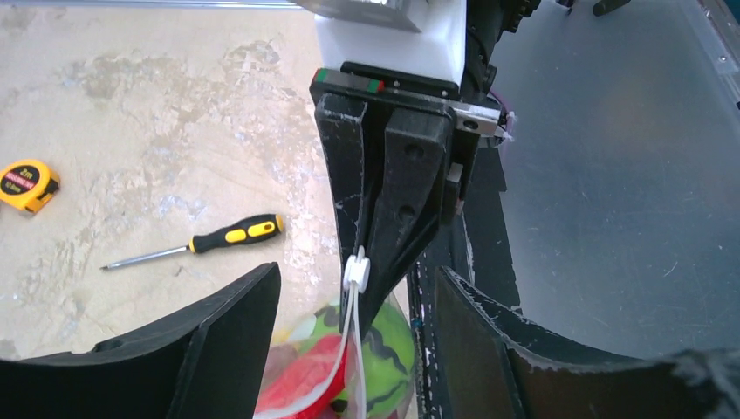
- Sideways, where's the screwdriver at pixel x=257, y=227 compared to the fingertips?
A) right 122mm
B) left 122mm
- B)
- What's the depth to the screwdriver?
A) 726mm
B) 416mm
- B)
